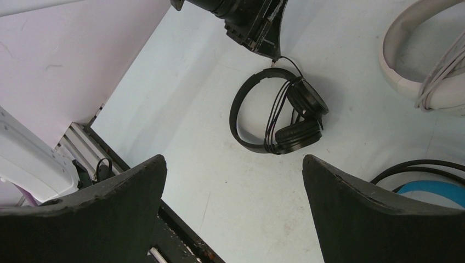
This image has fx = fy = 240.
Asked which side of the small black headphones seen at (301, 134) the white headphones seen at (438, 94) is on, which answer would be the truth, left or right? right
Would the white headphones seen at (438, 94) have to move rightward in the picture to reach its centre? no
